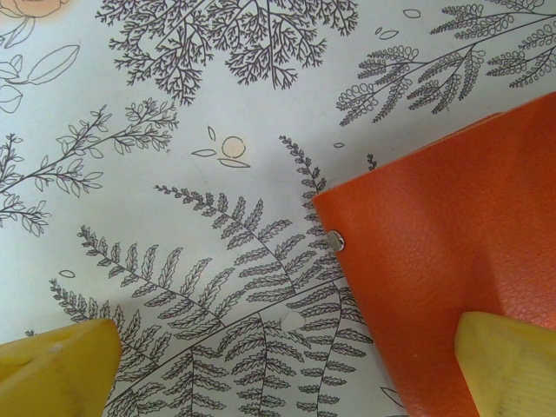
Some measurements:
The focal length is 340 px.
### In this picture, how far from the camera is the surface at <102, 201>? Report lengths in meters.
0.110

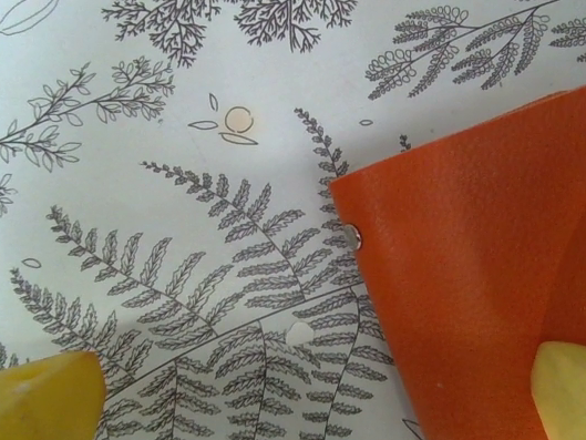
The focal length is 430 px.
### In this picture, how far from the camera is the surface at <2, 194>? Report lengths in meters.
0.120

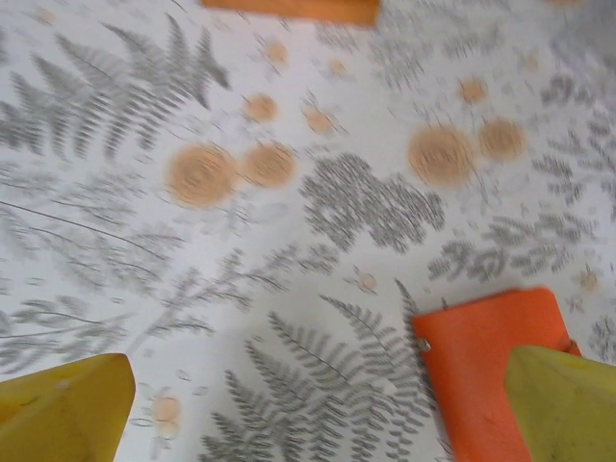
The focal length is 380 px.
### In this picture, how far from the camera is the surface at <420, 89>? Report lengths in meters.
0.245

